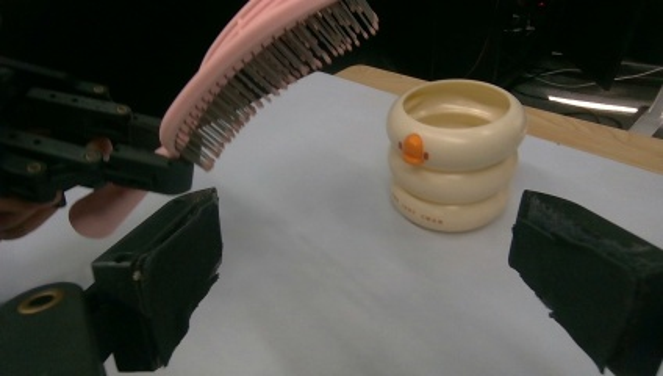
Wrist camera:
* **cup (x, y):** (454, 154)
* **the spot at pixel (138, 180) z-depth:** 18 centimetres
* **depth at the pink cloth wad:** not found
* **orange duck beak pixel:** (415, 148)
